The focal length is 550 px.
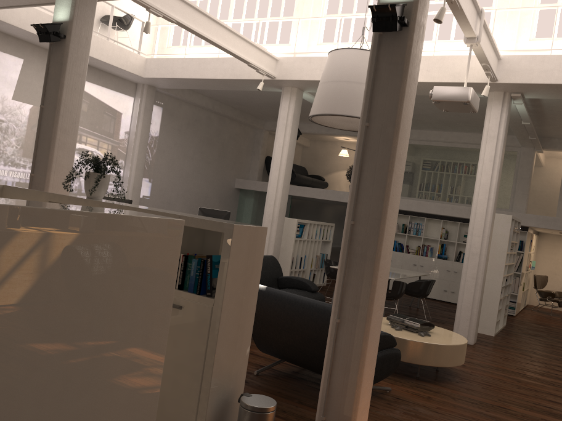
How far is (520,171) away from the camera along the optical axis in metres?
16.3

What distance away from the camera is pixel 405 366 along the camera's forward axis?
8267mm

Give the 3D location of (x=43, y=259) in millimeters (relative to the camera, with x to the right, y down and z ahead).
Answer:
(-1272, 263, 2941)

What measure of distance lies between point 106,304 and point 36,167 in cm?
490

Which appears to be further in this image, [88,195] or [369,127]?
[88,195]

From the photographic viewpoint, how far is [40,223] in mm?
2897

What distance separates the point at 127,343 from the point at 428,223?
15.0 m

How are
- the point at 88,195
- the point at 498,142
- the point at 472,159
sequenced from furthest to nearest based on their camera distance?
the point at 472,159 > the point at 498,142 > the point at 88,195

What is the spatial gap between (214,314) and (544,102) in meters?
10.6

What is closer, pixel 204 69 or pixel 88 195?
pixel 88 195

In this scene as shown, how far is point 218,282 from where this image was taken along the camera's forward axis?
4.50 meters

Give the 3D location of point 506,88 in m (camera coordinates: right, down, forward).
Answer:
(4.29, -2.33, 10.36)

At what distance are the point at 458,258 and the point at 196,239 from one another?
516 inches

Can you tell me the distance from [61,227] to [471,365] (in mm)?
7730

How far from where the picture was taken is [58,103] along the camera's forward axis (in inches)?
293

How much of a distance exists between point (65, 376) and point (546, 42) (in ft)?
35.4

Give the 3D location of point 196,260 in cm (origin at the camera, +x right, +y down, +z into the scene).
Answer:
(-71, 43, 465)

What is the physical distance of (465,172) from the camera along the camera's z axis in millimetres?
17261

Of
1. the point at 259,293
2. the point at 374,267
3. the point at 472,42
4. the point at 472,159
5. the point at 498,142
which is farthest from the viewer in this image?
the point at 472,159

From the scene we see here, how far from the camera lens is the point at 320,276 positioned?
15493 millimetres

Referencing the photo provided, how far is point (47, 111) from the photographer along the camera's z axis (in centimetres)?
752

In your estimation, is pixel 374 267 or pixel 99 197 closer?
pixel 374 267

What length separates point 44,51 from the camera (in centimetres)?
1283
